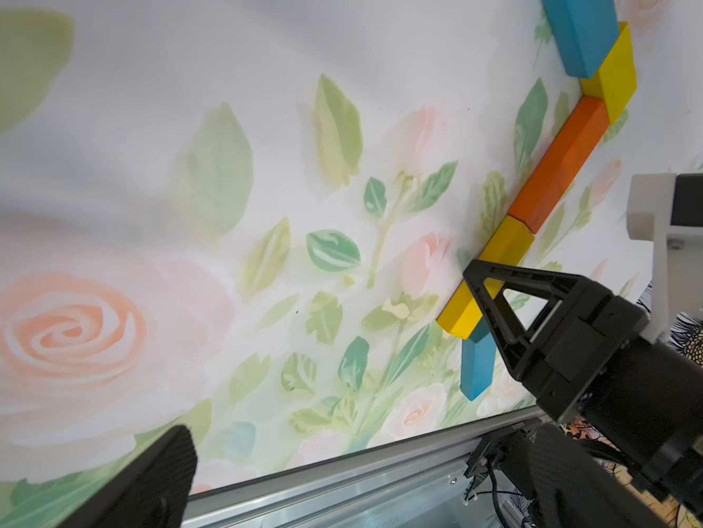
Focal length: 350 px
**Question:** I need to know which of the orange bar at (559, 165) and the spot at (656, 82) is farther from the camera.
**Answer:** the spot at (656, 82)

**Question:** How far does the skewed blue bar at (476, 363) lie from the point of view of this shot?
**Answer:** 29.8 centimetres

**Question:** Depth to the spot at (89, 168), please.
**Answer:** 10.7 centimetres

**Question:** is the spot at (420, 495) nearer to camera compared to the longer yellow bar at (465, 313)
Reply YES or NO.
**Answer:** NO

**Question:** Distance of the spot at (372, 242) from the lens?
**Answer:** 18.2 centimetres

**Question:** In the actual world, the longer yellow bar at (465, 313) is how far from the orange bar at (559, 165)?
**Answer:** 11.1 centimetres

